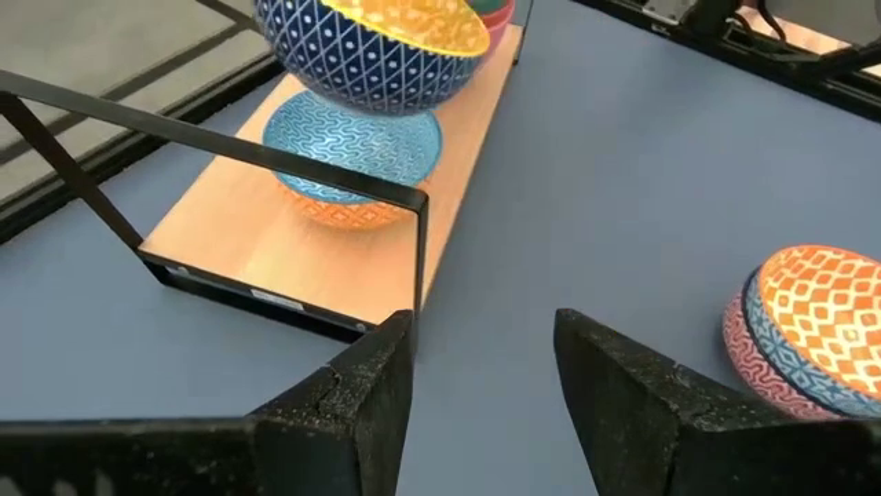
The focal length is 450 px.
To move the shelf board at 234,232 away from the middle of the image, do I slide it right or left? left
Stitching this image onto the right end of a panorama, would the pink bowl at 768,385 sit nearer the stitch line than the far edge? no
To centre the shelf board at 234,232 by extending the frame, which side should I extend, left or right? left
